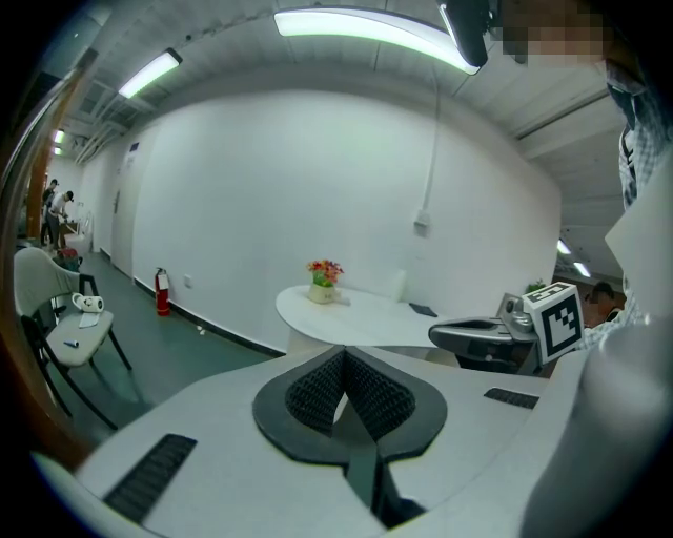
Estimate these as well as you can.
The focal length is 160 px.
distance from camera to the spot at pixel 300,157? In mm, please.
~921 mm
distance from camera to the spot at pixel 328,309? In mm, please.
~672 mm
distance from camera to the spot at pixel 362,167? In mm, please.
~926 mm
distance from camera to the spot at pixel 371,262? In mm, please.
~1021 mm
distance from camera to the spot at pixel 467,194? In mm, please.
~925 mm
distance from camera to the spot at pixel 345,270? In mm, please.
~1034 mm
